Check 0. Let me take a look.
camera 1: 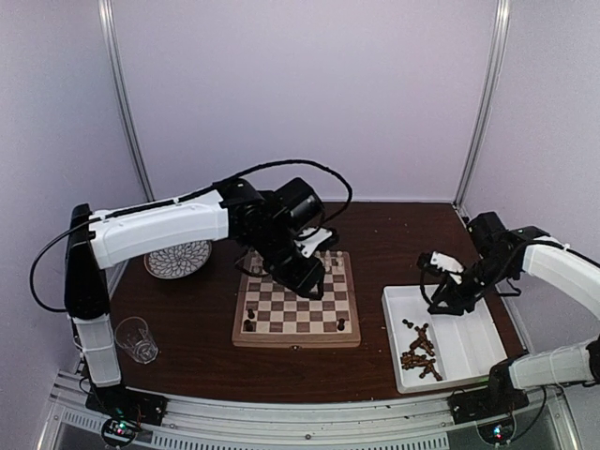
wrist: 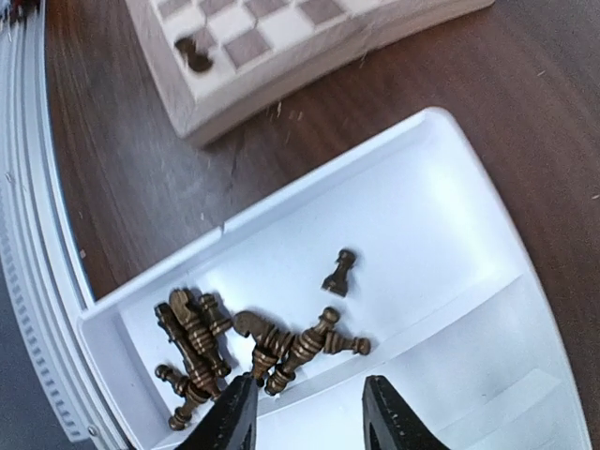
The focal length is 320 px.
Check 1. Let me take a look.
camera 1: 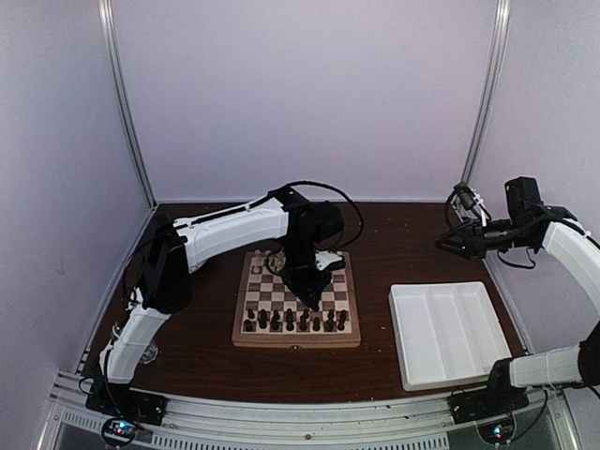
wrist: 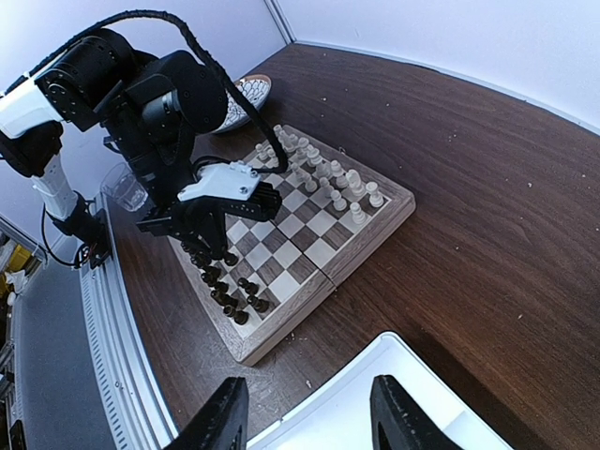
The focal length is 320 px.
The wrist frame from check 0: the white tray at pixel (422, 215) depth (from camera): 187 mm
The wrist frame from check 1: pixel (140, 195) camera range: 663 mm
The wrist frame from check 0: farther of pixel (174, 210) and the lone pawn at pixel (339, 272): Pixel (174, 210)
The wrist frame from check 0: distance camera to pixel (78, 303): 216 mm
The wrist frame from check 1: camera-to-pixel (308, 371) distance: 321 mm
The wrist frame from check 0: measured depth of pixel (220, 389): 187 mm
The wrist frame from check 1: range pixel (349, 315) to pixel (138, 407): 333 mm
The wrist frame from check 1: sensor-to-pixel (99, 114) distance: 217 mm
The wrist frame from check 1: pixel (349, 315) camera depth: 341 mm
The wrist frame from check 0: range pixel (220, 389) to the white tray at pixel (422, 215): 172 mm
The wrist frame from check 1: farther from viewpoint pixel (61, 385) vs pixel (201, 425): Pixel (61, 385)
